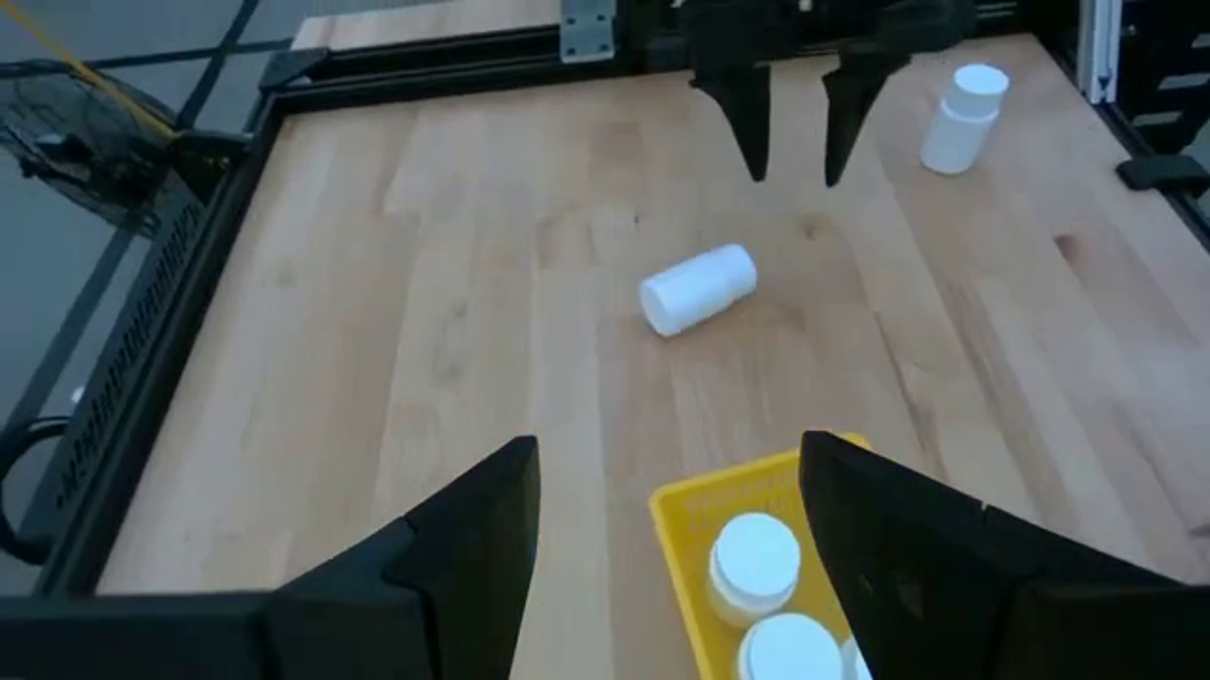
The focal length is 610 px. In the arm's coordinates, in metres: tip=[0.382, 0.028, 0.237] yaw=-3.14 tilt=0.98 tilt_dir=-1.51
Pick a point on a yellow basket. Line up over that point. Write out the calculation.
Yellow basket: pixel (753, 488)
Where the gripper would land: (669, 670)
Offset right in the picture ≈ 0.051 m
Offset up in the picture ≈ 0.089 m
Picture right, in the arm's axes = (cos(yaw), sin(yaw)) = (cos(-3.14), sin(-3.14)) = (-1.000, -0.002)
Picture up, in the arm's axes = (-sin(yaw), cos(yaw)) = (0.002, -1.000)
Move = offset right · picture right + offset up · picture up = 0.051 · (-1.000, -0.002) + 0.089 · (0.002, -1.000) = (-0.051, -0.089) m
Goal = tip + move = (0.382, 0.028) + (-0.051, -0.089) = (0.331, -0.061) m
Length of the move = √((-0.051)² + (-0.089)²) = 0.103 m
Lined up before the move (within 0.02 m)? 0.103 ≥ 0.02, so no
